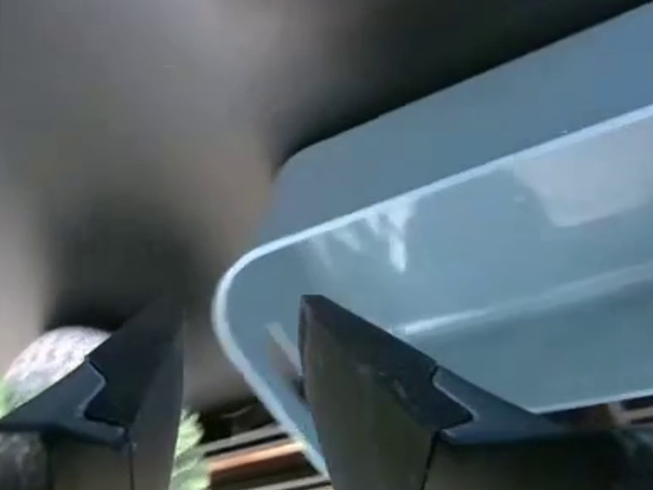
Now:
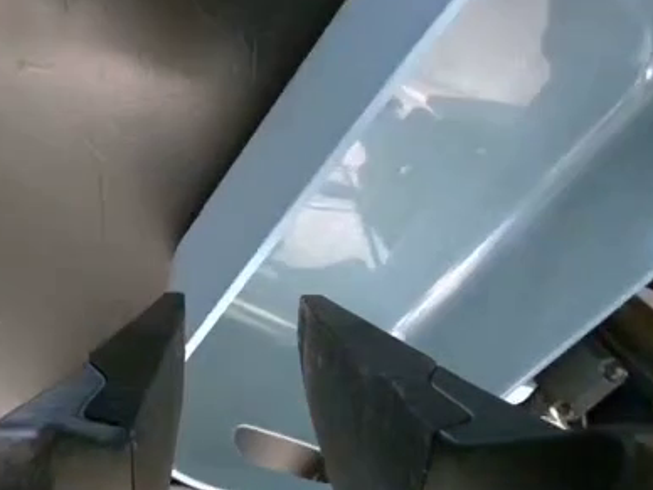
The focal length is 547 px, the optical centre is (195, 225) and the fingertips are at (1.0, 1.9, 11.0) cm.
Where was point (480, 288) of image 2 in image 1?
[522, 327]
